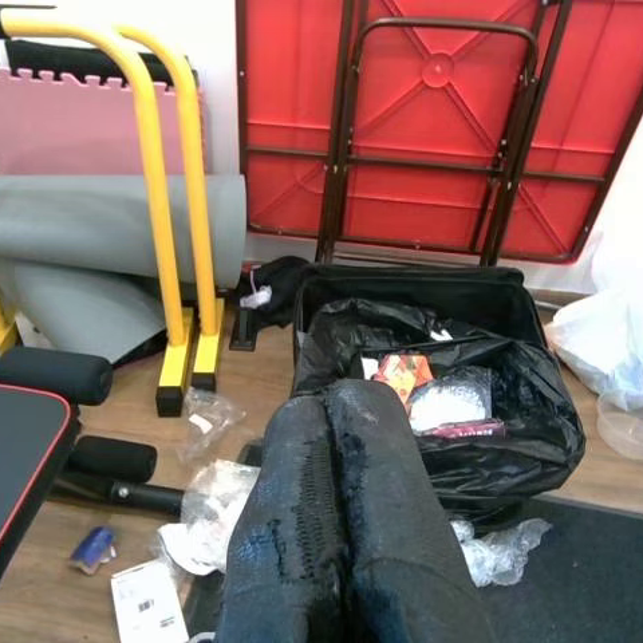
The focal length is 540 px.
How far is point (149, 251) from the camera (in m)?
1.167
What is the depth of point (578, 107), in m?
1.169
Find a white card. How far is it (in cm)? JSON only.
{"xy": [149, 612], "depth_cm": 84.3}
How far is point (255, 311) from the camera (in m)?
1.431
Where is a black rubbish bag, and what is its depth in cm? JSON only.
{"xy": [478, 474], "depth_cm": 92.8}
